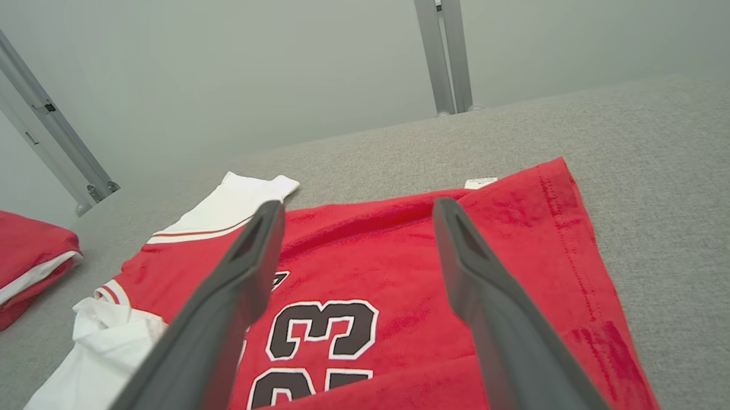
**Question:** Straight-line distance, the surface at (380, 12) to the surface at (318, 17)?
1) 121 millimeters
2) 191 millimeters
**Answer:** 1

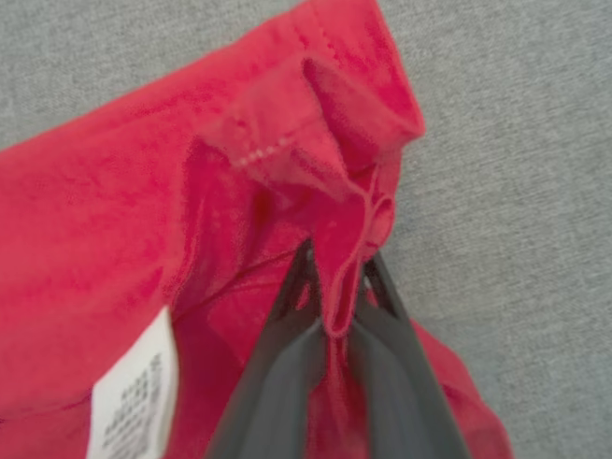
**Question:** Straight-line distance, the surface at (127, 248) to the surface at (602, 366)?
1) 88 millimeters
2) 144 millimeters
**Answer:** 2

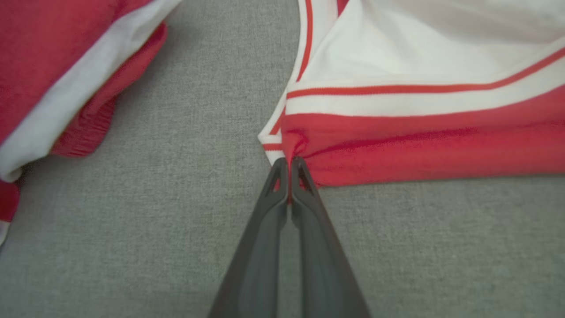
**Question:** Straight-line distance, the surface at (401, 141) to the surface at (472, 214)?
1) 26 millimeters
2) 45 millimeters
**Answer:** 2

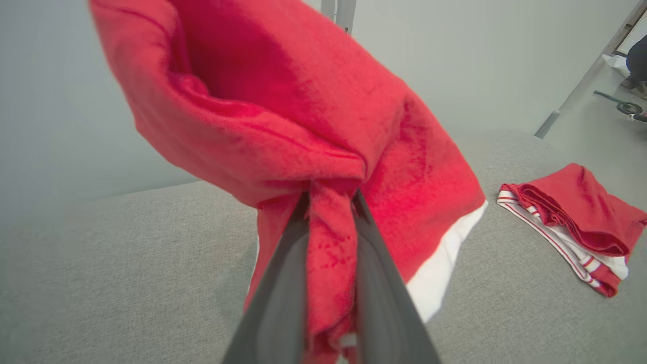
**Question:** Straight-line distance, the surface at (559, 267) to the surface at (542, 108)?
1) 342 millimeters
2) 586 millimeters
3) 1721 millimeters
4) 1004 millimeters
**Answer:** 4

